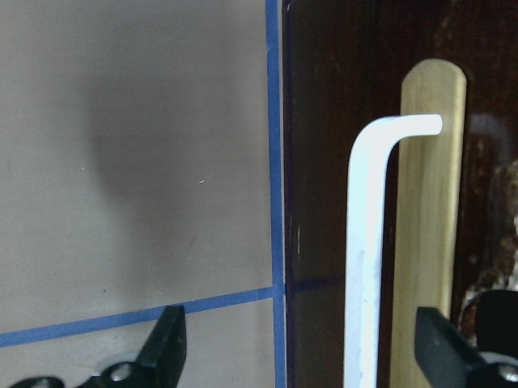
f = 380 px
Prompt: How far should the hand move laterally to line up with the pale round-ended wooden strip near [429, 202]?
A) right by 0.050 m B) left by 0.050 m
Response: A

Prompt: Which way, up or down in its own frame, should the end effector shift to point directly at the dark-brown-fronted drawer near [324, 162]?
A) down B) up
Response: B

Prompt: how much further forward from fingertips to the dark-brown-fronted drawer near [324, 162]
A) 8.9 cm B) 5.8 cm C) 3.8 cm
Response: A

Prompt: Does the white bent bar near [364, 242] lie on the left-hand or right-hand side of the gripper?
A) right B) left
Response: A

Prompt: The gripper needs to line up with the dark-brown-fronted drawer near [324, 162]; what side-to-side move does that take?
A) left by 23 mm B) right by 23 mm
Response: B

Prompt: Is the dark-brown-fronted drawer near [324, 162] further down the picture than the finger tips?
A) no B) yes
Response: A

